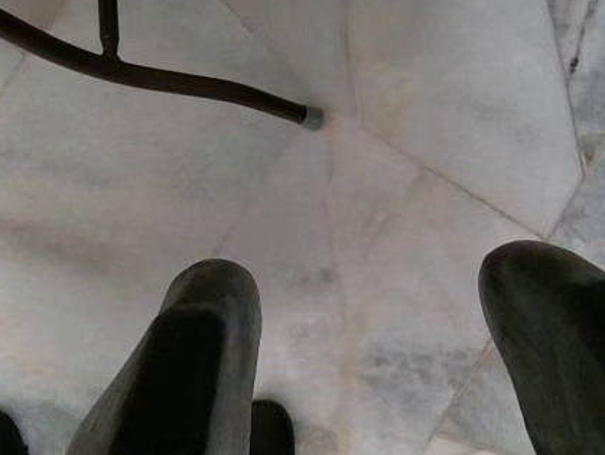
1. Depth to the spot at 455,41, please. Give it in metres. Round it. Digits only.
0.71
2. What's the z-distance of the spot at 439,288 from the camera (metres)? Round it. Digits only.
0.66
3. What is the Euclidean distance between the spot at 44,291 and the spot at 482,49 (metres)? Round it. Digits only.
0.58
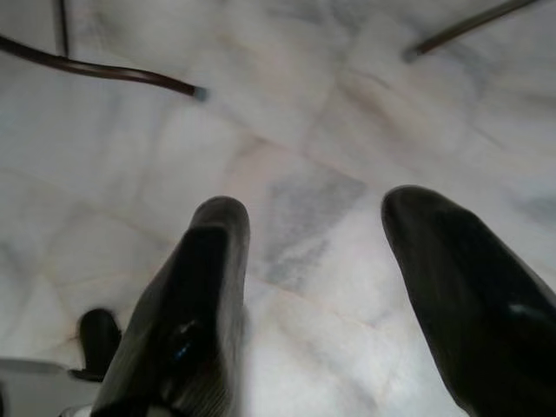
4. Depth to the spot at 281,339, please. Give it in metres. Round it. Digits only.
0.63
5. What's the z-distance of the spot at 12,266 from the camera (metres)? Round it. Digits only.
0.64
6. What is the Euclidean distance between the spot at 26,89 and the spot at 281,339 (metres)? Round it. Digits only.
0.79
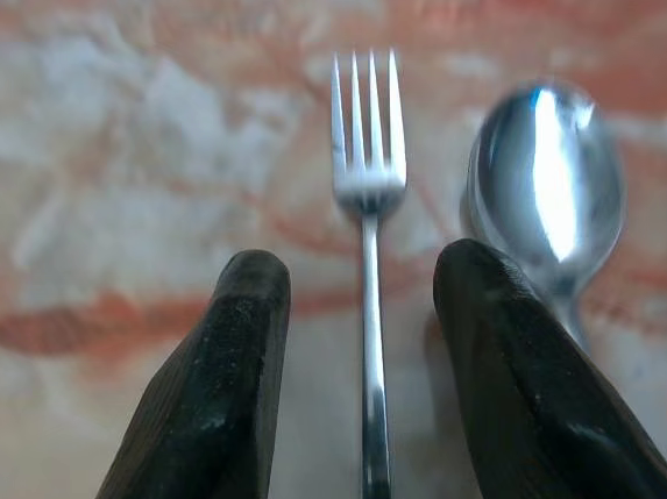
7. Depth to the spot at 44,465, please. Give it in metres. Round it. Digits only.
0.13
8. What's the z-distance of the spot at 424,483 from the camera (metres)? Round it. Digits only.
0.11
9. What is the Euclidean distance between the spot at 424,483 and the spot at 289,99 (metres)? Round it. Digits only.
0.13
